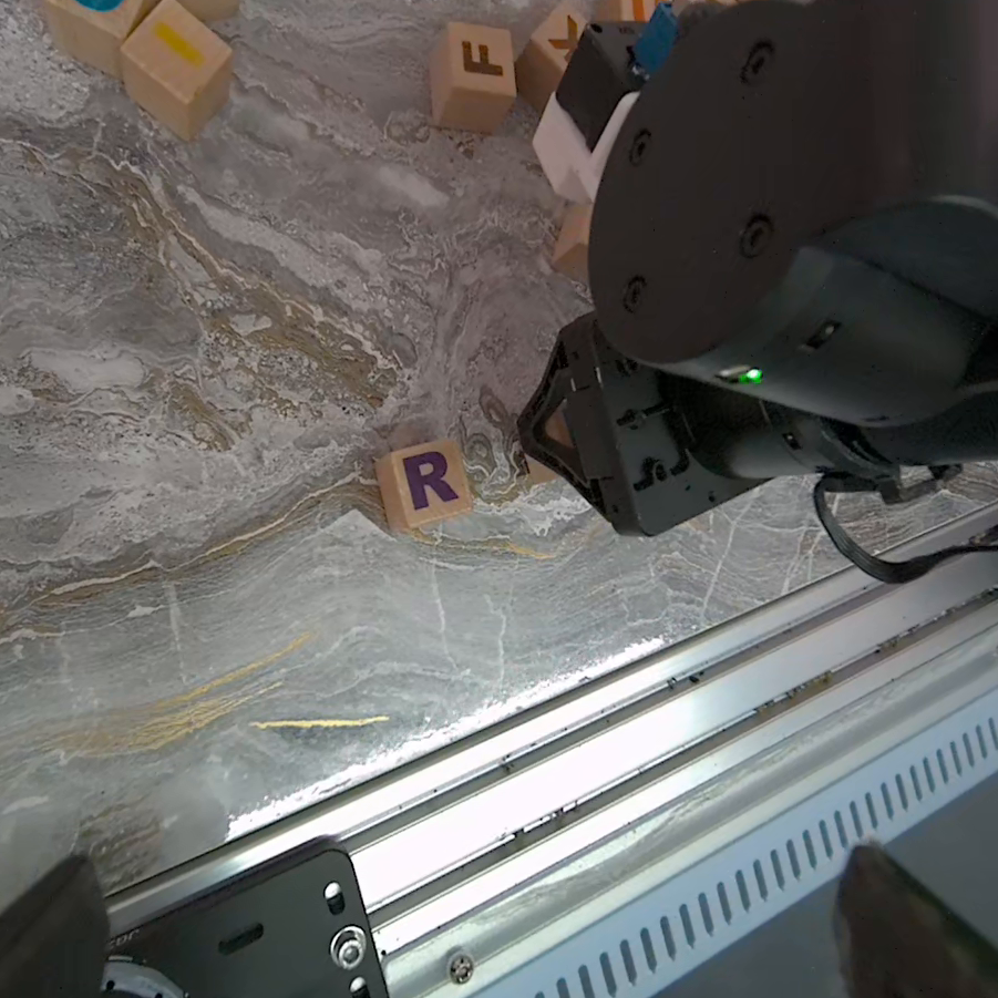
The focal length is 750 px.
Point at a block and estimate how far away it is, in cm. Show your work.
Pixel: (176, 57)
Edge pixels: (143, 108), (210, 29)
Size in the image = √((210 − 143)² + (108 − 29)²) = 104 px
Real size ≈ 3.8 cm
Distance = focal length × real size / size in the image = 750 × 3.8 / 104 = 27.4 cm
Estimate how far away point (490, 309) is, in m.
0.347
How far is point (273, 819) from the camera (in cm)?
29.1
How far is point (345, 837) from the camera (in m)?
0.300
